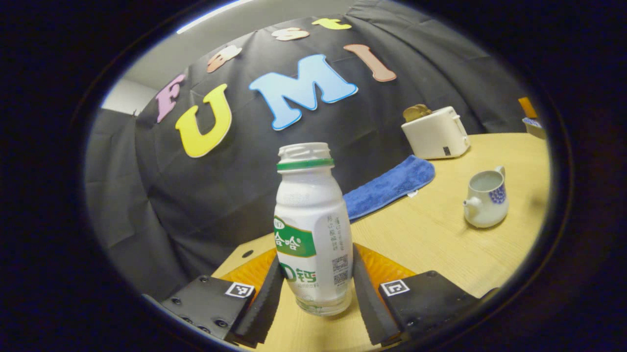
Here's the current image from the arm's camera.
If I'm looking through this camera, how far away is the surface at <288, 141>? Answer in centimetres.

56.1 centimetres

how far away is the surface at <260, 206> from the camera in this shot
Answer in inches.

23.5 inches

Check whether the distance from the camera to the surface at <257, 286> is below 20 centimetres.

yes

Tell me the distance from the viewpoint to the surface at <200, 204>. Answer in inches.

23.2 inches

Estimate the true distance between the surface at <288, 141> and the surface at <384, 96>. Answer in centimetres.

46.6 centimetres

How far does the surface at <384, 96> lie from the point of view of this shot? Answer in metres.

0.533 metres

